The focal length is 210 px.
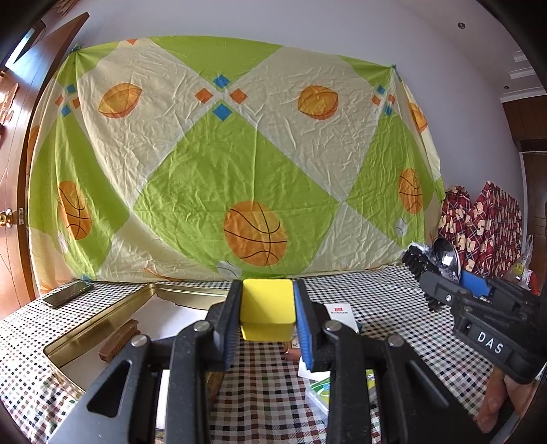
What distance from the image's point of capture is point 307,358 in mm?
71

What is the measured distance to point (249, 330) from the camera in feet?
0.34

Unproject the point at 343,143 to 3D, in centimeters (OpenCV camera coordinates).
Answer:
(21.6, -25.5, 52.8)

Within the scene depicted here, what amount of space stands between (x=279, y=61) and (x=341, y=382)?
0.69 meters

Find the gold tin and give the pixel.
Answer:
[99,324]

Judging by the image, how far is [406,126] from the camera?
1.888ft

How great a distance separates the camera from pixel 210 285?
0.51 meters

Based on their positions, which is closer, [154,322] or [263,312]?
[263,312]

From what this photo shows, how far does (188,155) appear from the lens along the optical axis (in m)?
0.44

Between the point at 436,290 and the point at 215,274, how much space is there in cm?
48.5

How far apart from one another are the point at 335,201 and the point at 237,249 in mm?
286

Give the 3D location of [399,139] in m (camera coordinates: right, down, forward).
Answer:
(0.464, -0.331, 0.571)

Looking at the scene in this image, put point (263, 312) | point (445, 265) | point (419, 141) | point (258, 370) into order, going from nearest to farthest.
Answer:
1. point (263, 312)
2. point (445, 265)
3. point (258, 370)
4. point (419, 141)

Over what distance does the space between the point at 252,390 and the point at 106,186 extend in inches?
21.71

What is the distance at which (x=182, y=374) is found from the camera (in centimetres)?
5.1

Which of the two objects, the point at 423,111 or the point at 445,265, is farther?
the point at 423,111

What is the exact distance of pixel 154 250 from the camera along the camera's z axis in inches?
18.68

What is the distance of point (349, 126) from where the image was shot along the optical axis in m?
0.53
